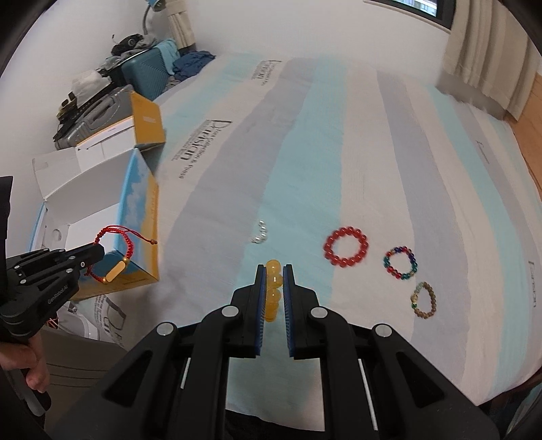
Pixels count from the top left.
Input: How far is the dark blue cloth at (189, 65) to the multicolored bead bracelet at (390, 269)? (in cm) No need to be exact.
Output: ~127 cm
